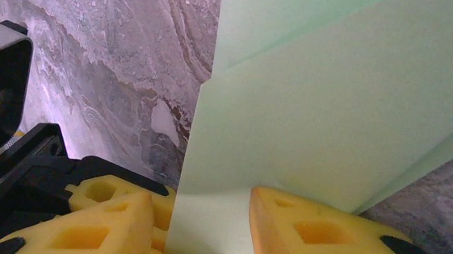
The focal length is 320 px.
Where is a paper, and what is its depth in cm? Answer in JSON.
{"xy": [324, 117], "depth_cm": 7.3}
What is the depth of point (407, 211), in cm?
6.6
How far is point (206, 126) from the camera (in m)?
0.107
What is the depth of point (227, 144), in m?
0.099
